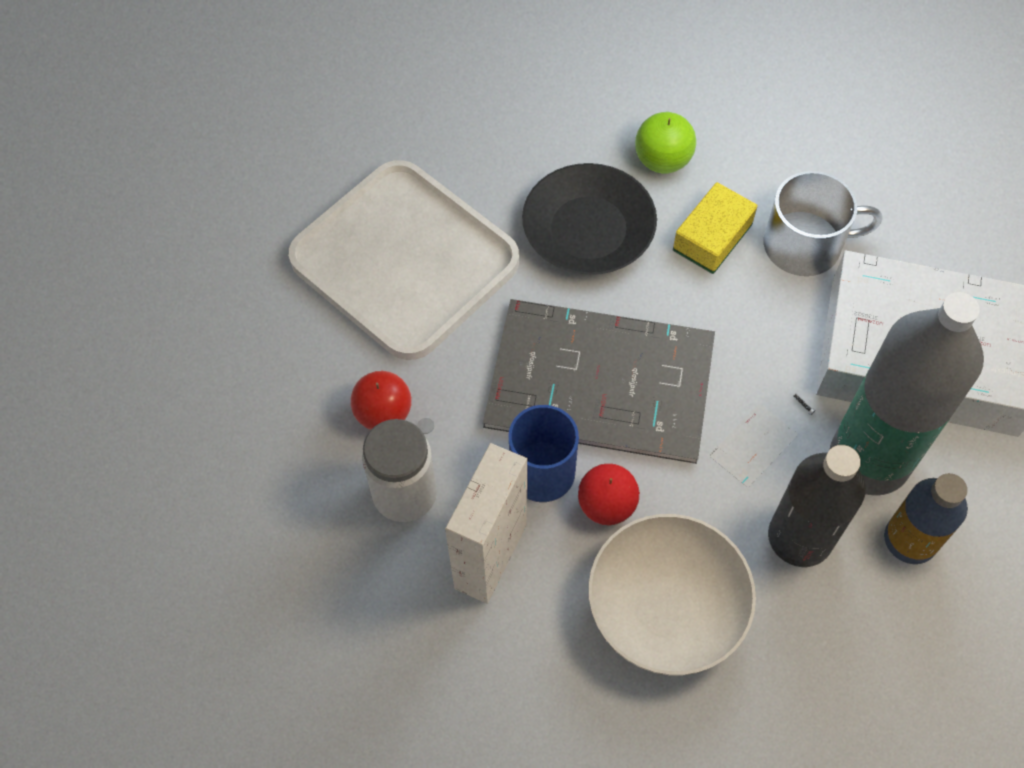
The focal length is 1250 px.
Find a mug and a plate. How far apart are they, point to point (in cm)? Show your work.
Mug: pixel (814, 215), depth ≈ 147.0 cm
Plate: pixel (589, 218), depth ≈ 147.0 cm
Difference in the image plane ≈ 26.6 cm
Depth difference = 147.0 - 147.0 = 0.0 cm
Total distance = √(difference in the image plane² + depth difference²) = √(26.6² + 0.0²) = 26.6 cm
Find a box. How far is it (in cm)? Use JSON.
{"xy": [488, 522], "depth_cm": 111.5}
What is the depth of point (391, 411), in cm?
130.5
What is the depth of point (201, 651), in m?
1.24
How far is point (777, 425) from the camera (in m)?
1.35
